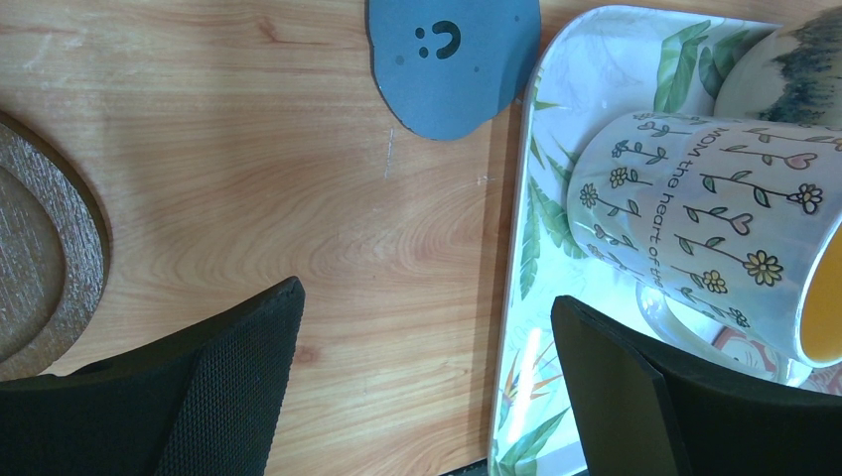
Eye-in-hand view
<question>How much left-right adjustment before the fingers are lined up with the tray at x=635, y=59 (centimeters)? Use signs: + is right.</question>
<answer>10.9</answer>
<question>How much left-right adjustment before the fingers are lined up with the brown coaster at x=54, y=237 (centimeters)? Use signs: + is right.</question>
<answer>-12.3</answer>
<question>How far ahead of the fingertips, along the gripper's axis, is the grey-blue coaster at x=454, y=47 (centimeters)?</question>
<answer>10.1</answer>
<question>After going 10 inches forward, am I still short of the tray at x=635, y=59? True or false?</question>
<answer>false</answer>
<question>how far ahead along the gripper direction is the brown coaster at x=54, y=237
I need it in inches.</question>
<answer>0.3</answer>
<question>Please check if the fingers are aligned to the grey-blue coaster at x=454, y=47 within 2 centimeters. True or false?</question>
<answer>false</answer>
